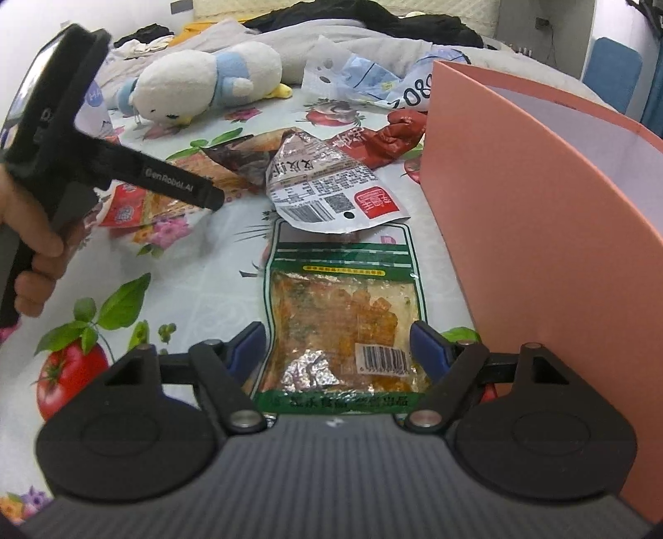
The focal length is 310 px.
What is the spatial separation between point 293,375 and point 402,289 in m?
0.085

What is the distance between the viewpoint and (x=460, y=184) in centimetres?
18.4

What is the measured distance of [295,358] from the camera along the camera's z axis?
146 millimetres

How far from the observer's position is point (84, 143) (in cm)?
12.0

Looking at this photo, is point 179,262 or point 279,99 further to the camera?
point 279,99

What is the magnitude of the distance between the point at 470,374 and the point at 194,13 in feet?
6.999

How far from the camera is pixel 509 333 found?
0.420ft

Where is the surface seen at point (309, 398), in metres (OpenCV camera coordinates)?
(-0.012, 0.064, 0.130)

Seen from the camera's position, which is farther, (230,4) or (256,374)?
(230,4)

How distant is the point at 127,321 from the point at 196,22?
196.2 centimetres

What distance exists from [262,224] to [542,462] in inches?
8.89

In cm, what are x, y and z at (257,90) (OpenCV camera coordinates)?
(-11.4, -24.1, 38.7)

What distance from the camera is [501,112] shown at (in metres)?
0.123

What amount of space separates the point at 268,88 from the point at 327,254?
32.8cm

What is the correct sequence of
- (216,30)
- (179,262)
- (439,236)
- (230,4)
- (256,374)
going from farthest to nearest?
(230,4)
(216,30)
(439,236)
(179,262)
(256,374)

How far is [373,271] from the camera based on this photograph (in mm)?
195

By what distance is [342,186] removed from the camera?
0.224 metres

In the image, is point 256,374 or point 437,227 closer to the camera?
point 256,374

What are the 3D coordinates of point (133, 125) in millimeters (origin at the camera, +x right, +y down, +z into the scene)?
(-351, -228, 411)

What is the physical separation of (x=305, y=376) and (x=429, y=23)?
79.4 cm

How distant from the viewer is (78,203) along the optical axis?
14.9 cm

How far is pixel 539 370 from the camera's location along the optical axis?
7.4 centimetres

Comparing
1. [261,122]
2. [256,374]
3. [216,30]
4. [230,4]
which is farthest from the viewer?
[230,4]
